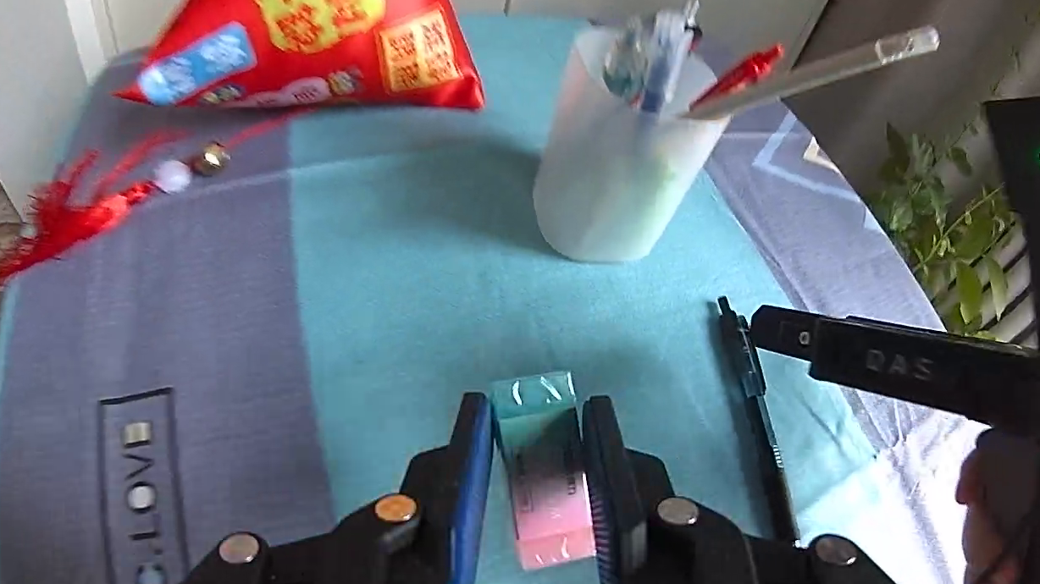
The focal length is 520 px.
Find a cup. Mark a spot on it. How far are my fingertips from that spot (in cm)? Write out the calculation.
Where the fingertips would meet: at (542, 415), depth ~ 13.1 cm
Cup: at (618, 168), depth ~ 20.9 cm
Ahead = object depth - fingertip depth = 20.9 - 13.1 = 7.8 cm
Right of the fingertips ~ 3.1 cm
Down from the fingertips ~ -8.0 cm
Distance = sqrt(ahead**2 + right**2 + down**2) = sqrt(7.8**2 + 3.1**2 + (-8.0)**2) = 11.6 cm
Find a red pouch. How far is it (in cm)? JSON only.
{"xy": [322, 0], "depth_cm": 21.0}
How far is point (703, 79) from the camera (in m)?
0.214
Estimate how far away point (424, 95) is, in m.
0.292
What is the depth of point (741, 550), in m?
0.066
